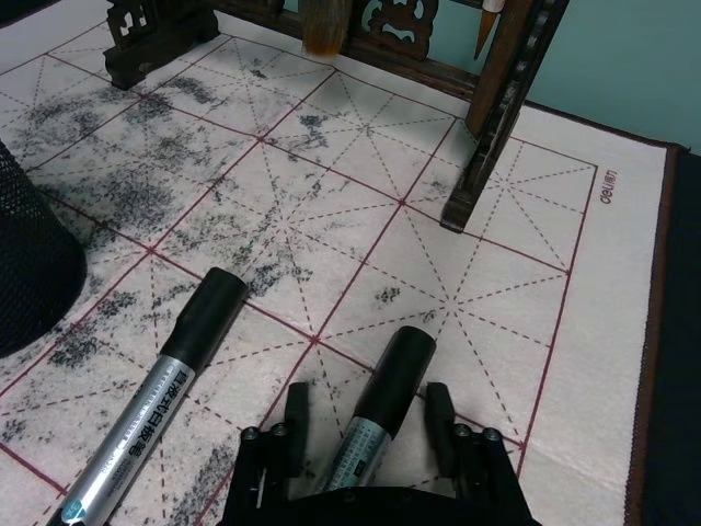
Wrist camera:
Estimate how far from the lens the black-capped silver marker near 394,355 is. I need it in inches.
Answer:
7
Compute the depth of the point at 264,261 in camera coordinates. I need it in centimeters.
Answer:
23
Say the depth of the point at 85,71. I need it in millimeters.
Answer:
317
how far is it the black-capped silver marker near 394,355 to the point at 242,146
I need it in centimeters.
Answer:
17
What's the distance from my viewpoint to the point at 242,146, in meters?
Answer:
0.28
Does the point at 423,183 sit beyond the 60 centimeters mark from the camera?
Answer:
no
